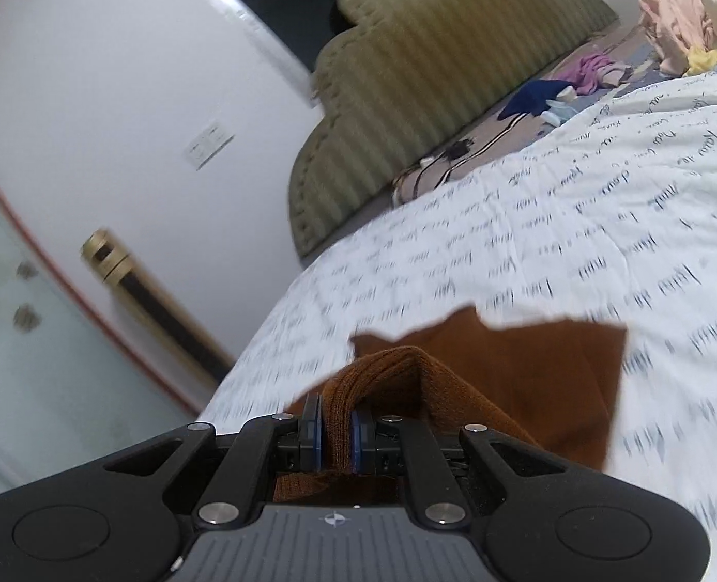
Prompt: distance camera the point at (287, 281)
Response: 138.7 centimetres

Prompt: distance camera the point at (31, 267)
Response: 103.9 centimetres

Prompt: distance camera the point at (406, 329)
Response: 47.0 centimetres

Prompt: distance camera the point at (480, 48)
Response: 125.8 centimetres

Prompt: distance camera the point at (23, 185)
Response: 104.2 centimetres

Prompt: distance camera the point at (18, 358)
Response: 75.4 centimetres

